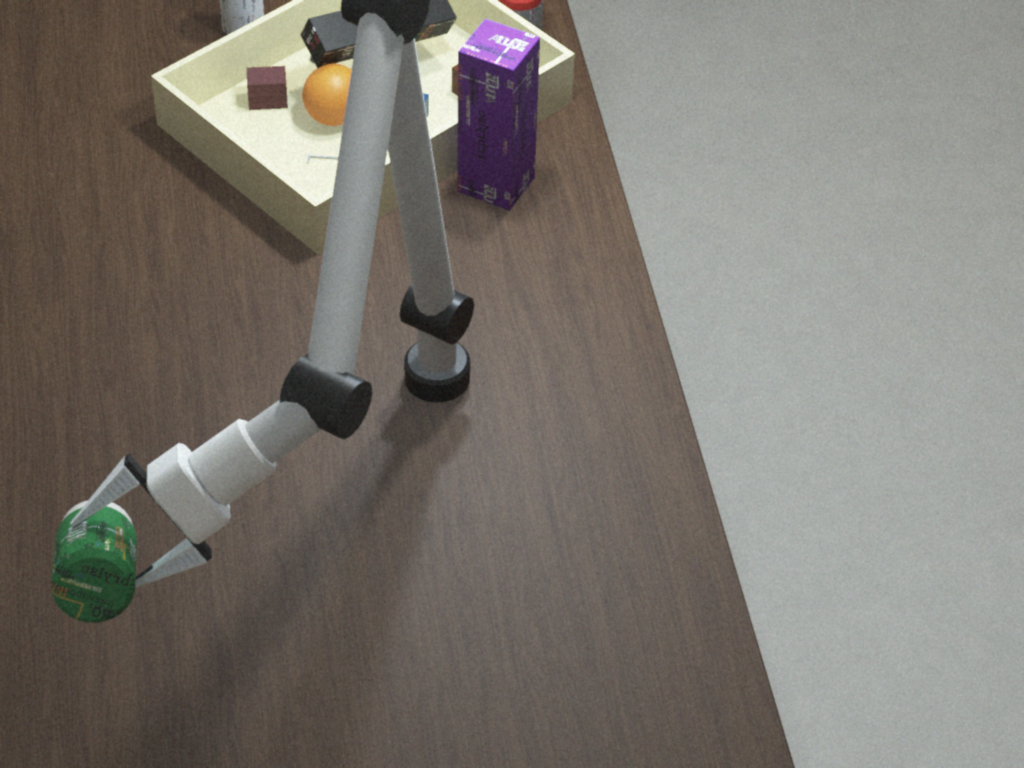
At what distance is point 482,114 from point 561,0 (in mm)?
412

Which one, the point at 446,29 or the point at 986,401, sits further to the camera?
the point at 986,401

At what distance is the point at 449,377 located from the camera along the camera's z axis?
96.20 inches

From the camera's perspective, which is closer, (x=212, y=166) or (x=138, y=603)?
(x=138, y=603)

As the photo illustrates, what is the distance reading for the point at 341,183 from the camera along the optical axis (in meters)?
1.976

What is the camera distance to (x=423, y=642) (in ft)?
7.386

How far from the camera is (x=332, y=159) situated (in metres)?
2.721

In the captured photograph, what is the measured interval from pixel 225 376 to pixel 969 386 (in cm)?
152.7

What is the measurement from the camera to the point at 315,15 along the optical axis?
9.318 feet

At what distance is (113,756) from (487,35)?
0.904 m

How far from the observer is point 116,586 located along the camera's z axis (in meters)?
1.927

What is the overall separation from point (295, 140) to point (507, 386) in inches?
18.28

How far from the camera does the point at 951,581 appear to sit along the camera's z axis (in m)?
3.353

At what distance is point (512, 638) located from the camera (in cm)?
225.7

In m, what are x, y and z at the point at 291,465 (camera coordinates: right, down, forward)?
(-0.229, 0.085, 2.402)

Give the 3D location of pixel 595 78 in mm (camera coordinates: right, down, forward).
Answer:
(148, -543, 4106)
